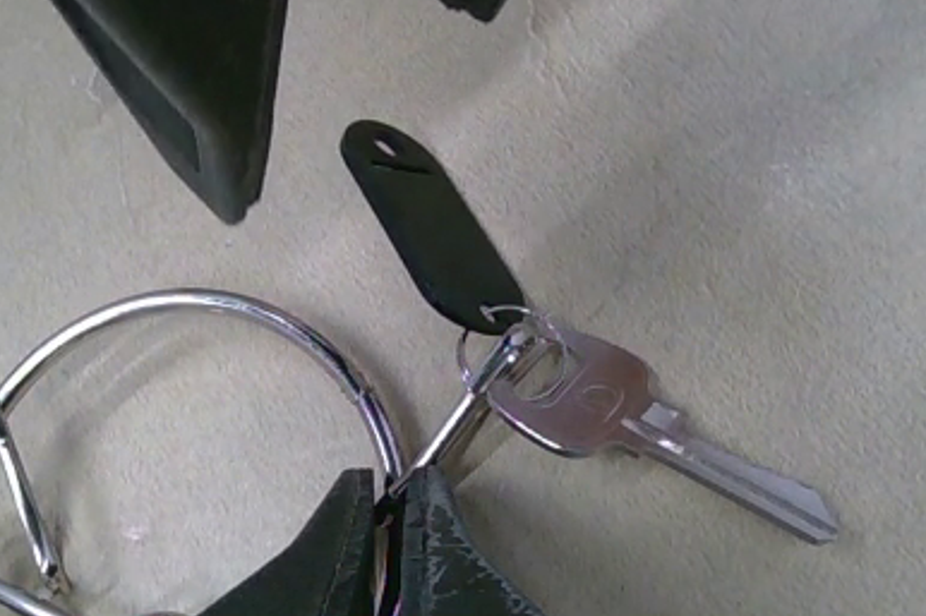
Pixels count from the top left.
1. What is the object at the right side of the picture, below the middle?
It is a metal key.
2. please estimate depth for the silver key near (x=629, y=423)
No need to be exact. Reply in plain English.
The camera is separated from the silver key near (x=629, y=423) by 14 cm.
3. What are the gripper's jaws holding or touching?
Part of a shiny metal ring assembly.
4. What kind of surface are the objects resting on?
They are resting on a plain, light beige or greyish surface with a slightly textured appearance.
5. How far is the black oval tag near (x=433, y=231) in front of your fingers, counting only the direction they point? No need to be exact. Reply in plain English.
The approach-axis offset between the TCP and the black oval tag near (x=433, y=231) is 4 cm.
